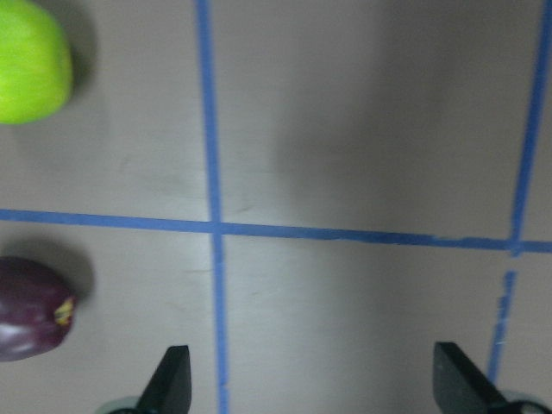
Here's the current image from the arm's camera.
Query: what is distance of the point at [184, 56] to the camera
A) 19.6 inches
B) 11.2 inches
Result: B
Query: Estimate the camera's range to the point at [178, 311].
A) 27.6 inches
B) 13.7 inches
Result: B
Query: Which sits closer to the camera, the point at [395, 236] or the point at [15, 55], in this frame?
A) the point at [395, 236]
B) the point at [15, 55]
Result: B
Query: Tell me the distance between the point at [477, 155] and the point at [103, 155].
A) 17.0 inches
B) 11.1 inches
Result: B
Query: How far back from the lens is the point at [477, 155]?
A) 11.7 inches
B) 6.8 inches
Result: A
